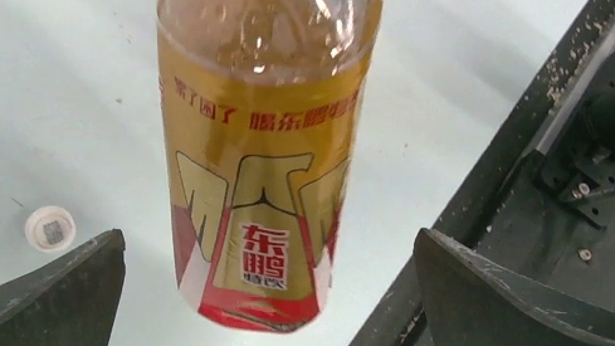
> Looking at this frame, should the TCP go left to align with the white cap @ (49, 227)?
Yep
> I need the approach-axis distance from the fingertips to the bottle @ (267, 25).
0.9 in
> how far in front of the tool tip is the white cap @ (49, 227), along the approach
4.3 in
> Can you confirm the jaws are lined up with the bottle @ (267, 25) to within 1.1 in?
Nope
